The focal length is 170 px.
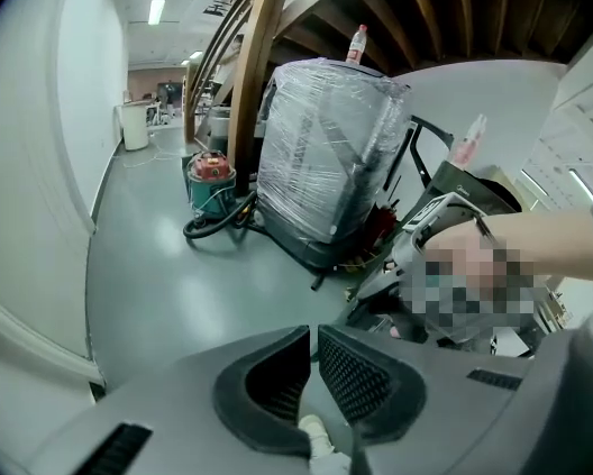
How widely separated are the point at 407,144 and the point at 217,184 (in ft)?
4.603

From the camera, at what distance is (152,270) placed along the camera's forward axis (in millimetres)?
812

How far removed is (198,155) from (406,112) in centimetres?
123.9

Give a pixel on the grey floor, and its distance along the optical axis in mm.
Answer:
(172, 288), 778 mm

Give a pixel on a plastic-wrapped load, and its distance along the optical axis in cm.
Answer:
[329, 153], 68.6 cm

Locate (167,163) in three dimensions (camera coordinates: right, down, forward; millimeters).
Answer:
(-1631, -941, 1784)

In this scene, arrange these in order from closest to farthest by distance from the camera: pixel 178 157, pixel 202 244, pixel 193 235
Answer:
1. pixel 193 235
2. pixel 202 244
3. pixel 178 157

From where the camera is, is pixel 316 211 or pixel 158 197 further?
pixel 158 197

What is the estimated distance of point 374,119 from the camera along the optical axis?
563 mm

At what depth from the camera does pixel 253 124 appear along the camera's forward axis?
3.691 feet

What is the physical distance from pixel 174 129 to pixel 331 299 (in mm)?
4700

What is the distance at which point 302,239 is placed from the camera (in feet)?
3.184

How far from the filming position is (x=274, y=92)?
30.19 inches

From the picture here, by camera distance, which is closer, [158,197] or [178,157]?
[158,197]

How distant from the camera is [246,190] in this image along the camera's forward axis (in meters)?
1.479

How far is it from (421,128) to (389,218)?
76.2cm

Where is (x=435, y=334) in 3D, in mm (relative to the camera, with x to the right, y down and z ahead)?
(135, 95, 121)

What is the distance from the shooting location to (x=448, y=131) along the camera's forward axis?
1110mm

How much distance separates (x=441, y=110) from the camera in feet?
3.482
